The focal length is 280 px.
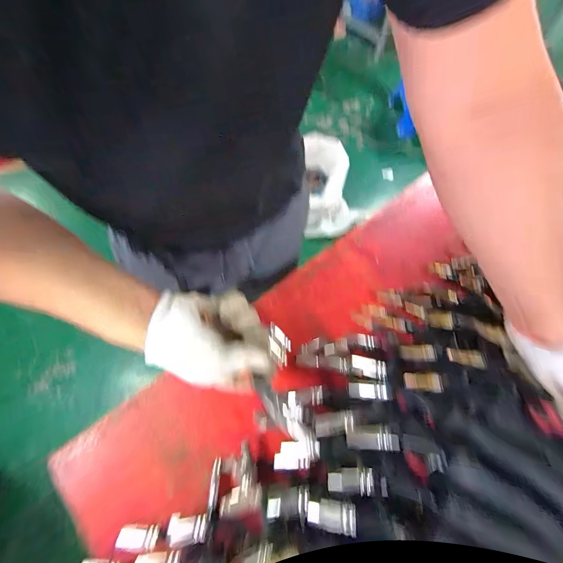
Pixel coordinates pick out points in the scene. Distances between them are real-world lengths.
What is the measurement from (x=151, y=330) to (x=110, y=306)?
5.1 centimetres

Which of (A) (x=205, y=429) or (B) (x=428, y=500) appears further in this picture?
(A) (x=205, y=429)

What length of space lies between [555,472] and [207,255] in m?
0.556

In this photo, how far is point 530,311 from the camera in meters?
0.289

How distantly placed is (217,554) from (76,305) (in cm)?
36.2

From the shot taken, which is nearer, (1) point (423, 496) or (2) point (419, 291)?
(1) point (423, 496)

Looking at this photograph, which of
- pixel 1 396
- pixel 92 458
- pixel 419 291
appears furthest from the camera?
pixel 419 291

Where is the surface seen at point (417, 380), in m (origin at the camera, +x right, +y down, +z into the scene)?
(0.185, 0.135, 0.379)

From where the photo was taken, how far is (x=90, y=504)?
1.326 ft

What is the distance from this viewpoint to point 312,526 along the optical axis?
313 mm

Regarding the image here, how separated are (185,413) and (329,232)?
48.30 inches

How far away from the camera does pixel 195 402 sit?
0.466 meters

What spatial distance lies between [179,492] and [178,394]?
13.9 cm

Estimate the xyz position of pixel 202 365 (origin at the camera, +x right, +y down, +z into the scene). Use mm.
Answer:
(-85, 90, 300)

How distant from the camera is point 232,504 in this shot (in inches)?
15.33

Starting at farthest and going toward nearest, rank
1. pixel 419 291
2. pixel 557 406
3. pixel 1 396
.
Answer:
pixel 419 291
pixel 1 396
pixel 557 406

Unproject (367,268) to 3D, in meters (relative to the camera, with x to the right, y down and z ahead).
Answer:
(0.184, -0.028, 0.598)

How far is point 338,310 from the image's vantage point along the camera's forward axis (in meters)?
0.547

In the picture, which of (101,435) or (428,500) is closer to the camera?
(428,500)

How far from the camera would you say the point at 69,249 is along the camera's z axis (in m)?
0.293

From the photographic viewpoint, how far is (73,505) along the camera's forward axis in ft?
1.324

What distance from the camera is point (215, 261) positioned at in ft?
1.603

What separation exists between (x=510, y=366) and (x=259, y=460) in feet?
1.218
